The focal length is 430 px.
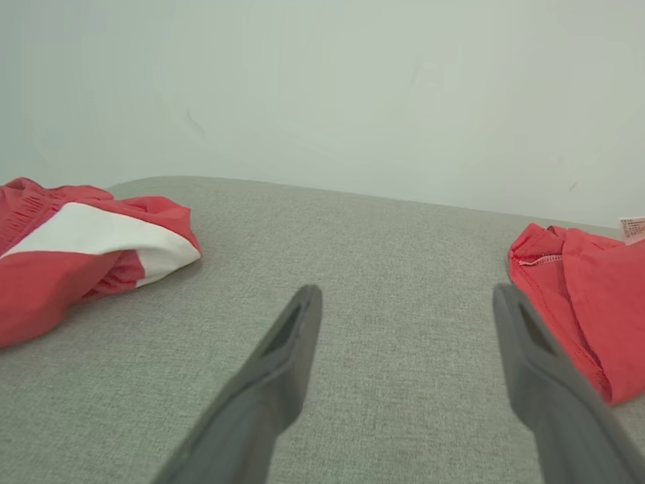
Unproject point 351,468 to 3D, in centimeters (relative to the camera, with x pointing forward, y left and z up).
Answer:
(19.0, -1.3, -10.6)

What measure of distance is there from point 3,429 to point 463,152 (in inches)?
23.06

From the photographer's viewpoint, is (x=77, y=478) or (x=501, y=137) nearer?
(x=77, y=478)

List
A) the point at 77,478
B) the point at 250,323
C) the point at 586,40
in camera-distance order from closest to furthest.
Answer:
1. the point at 77,478
2. the point at 250,323
3. the point at 586,40

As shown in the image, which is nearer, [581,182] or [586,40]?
[586,40]

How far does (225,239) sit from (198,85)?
37.5cm

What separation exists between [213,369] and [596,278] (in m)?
0.270

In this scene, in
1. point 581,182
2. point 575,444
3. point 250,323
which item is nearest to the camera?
point 575,444

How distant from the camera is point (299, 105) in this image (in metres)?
0.645

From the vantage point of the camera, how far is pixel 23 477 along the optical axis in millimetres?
197

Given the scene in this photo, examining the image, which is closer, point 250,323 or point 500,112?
point 250,323

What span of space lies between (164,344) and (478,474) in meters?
0.189

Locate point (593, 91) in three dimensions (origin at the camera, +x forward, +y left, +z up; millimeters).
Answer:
(549, -374, 214)

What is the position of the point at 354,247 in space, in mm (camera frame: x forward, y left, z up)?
(358, -27, -4)

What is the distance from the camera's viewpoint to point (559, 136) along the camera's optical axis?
582 mm

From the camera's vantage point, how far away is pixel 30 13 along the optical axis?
0.675 metres

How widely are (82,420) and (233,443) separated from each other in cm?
19.3

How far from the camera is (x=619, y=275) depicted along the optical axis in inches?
10.88

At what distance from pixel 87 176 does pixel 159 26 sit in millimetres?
267

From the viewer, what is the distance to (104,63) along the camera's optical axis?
2.230 feet

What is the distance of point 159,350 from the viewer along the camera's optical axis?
0.847 feet

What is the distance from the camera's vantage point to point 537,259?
33.1cm

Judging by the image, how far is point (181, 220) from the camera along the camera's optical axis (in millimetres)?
315
